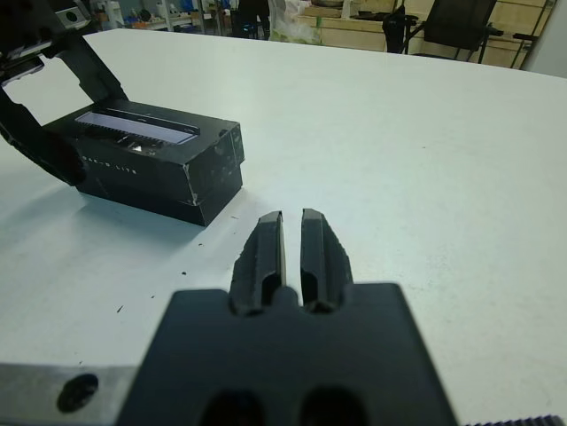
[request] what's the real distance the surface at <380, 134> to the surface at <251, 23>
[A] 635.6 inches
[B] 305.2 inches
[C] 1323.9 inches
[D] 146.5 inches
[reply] D
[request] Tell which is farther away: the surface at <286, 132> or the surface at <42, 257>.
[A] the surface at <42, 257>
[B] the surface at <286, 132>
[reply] B
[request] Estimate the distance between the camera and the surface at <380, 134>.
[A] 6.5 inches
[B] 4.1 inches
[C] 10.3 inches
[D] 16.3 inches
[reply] C
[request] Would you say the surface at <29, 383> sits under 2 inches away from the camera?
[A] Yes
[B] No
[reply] B
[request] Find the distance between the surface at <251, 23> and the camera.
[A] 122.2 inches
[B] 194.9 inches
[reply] A
